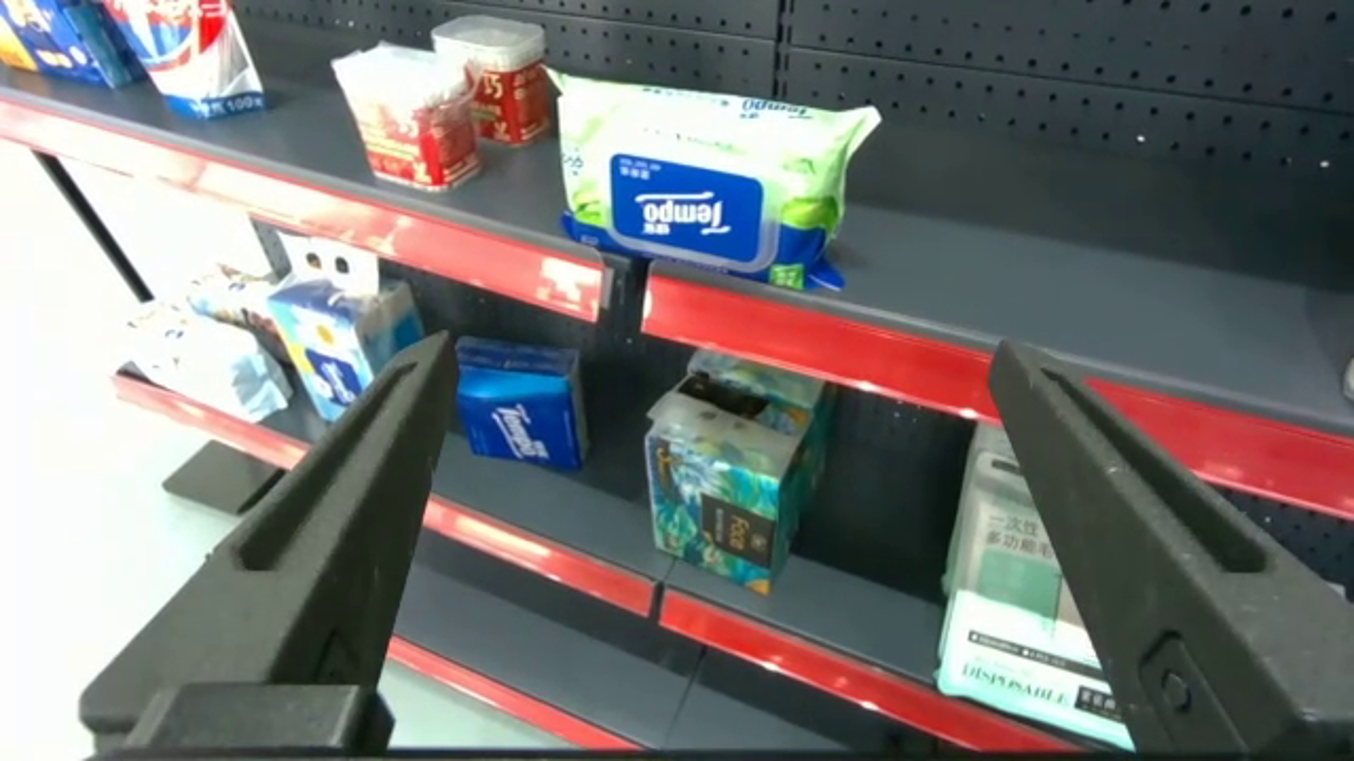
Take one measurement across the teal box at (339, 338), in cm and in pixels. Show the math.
Actual size ≈ 14.2 cm
Edge pixels: (294, 361), (412, 302)
Size in the image = √((412 - 294)² + (361 - 302)²) = 132 px
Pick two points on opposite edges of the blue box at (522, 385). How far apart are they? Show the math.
Actual size ≈ 13.0 cm
Edge pixels: (514, 457), (528, 344)
Size in the image = √((528 - 514)² + (457 - 344)²) = 114 px
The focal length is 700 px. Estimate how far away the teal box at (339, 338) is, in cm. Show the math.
Distance from the camera = focal length · actual size / size in the image = 700 · 14.2 / 132 = 75.3 cm
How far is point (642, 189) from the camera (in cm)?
40.8
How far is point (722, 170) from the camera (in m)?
0.385
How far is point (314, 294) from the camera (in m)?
0.730
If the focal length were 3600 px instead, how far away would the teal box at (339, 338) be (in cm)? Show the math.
Distance from the camera = focal length · actual size / size in the image = 3600 · 14.2 / 132 = 387.3 cm
